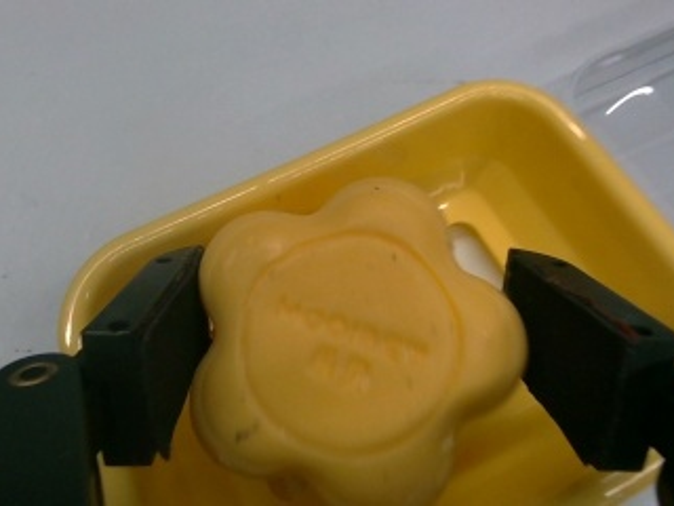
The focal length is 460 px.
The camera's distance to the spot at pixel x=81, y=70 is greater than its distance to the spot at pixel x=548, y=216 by 3.9 centimetres.
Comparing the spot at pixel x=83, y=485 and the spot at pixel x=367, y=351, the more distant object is the spot at pixel x=367, y=351.
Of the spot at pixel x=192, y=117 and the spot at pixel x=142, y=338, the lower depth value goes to the spot at pixel x=142, y=338.
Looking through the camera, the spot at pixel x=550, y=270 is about 8.8 centimetres away.
